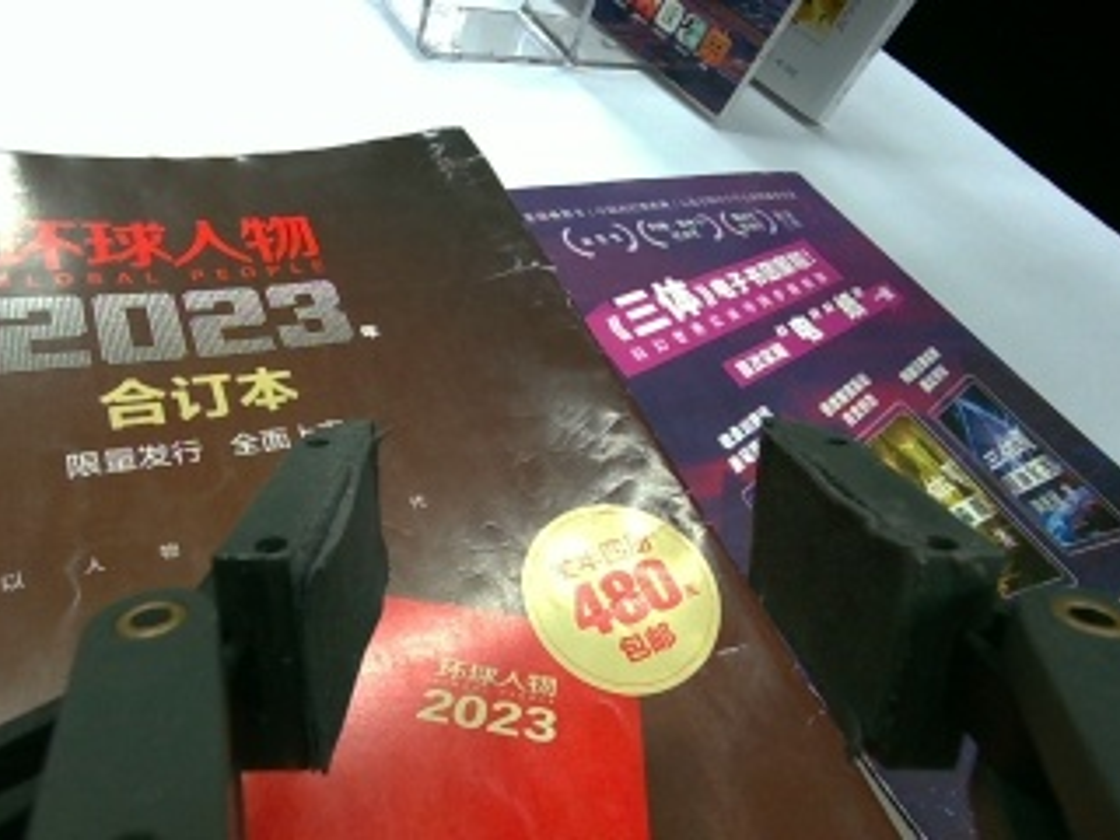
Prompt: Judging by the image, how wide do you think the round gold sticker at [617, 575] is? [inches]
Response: about 1.7 in

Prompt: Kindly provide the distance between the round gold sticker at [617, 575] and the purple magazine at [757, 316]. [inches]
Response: about 4.9 in

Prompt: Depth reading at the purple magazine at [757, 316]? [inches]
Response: about 10.0 in

